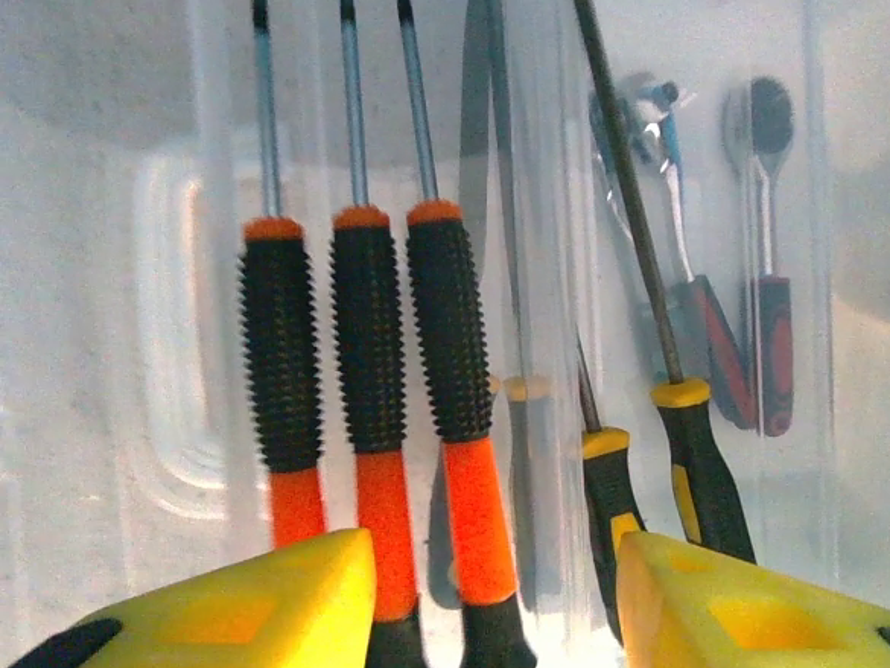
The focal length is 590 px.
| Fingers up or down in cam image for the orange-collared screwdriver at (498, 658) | down |
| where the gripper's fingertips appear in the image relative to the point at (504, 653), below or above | above |
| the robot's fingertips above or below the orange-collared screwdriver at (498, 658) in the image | above |
